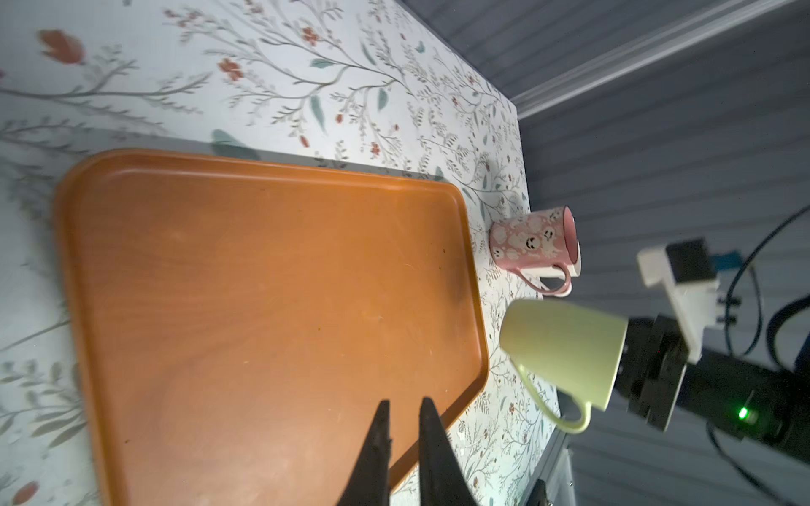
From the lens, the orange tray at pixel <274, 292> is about 202 millimeters away.
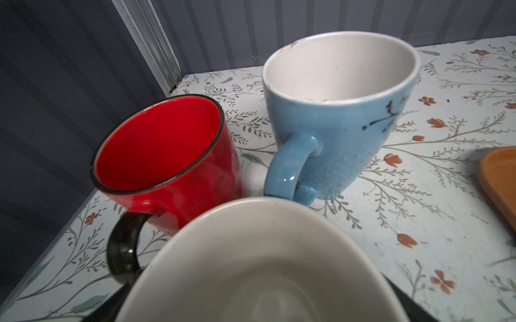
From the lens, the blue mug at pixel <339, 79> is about 134 millimeters away.
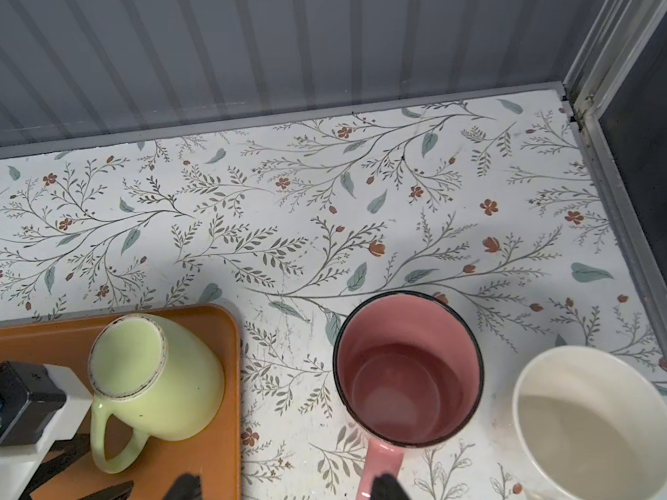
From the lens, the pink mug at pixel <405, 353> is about 349 millimeters away.
